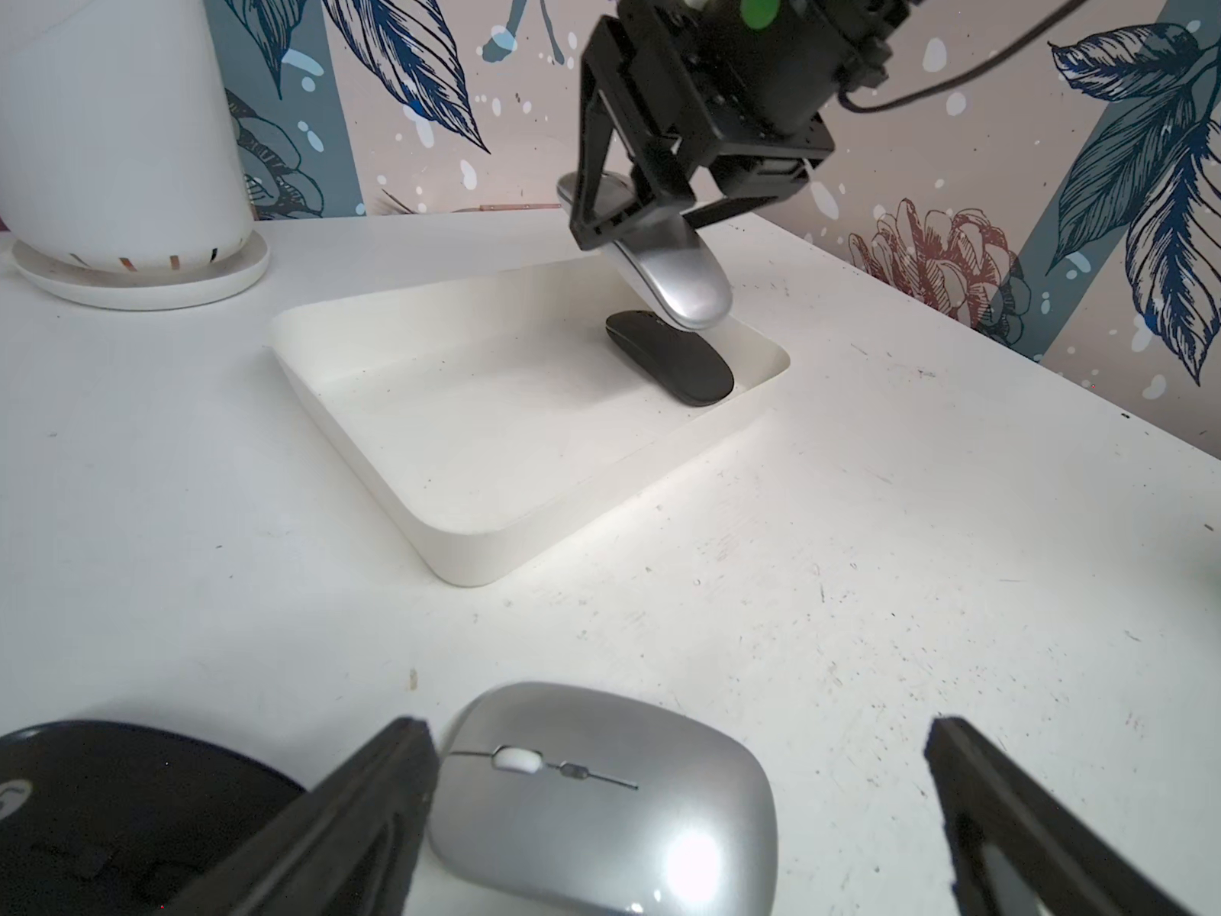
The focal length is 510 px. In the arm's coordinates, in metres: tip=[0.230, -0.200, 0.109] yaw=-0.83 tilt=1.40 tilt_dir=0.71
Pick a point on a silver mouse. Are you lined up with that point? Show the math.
Silver mouse: pixel (603, 799)
Spot straight below the gripper: (622, 886)
Offset right in the image ≈ -0.009 m
Offset up in the image ≈ 0.019 m
Image right, in the arm's axes = (cos(yaw), sin(yaw)) = (cos(-0.83), sin(-0.83)) = (0.675, -0.738)
Image up, in the arm's axes = (-sin(yaw), cos(yaw)) = (0.738, 0.675)
Move = offset right * image right + offset up * image up = -0.009 * (0.675, -0.738) + 0.019 * (0.738, 0.675) = (0.008, 0.019) m
Target = tip + move = (0.230, -0.200) + (0.008, 0.019) = (0.238, -0.181) m
Distance to move = sqrt(0.008^2 + 0.019^2) = 0.021 m
Lined up (within 0.02 m)? 0.021 >= 0.02, so no
